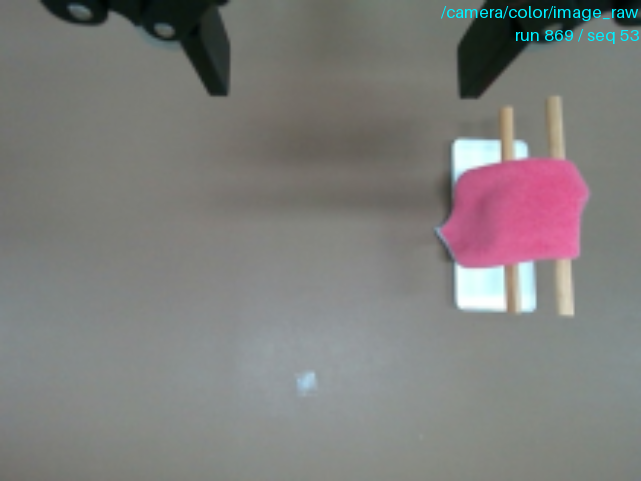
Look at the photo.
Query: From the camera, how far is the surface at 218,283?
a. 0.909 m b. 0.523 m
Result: b. 0.523 m
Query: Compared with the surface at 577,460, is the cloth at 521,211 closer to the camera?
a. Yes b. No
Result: a. Yes
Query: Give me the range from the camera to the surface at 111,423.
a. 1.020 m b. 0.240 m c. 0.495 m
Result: c. 0.495 m
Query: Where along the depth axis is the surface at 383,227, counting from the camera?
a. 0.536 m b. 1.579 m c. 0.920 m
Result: a. 0.536 m
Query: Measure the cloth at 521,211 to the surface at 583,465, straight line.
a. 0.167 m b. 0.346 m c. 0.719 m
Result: b. 0.346 m
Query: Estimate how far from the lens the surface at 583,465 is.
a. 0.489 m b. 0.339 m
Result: a. 0.489 m
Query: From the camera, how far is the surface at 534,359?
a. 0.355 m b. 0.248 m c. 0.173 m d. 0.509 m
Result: d. 0.509 m
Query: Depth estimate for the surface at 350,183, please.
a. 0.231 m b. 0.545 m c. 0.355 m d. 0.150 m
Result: b. 0.545 m
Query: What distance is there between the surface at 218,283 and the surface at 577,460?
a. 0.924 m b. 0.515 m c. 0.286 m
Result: b. 0.515 m
